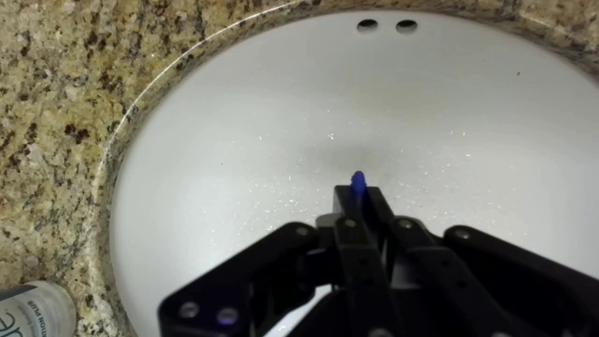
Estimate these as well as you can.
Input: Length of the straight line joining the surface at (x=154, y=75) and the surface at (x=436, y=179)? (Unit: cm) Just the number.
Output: 22.6
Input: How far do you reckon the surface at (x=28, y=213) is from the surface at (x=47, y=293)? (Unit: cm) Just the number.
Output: 6.6
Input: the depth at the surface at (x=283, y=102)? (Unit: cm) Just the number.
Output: 26.1
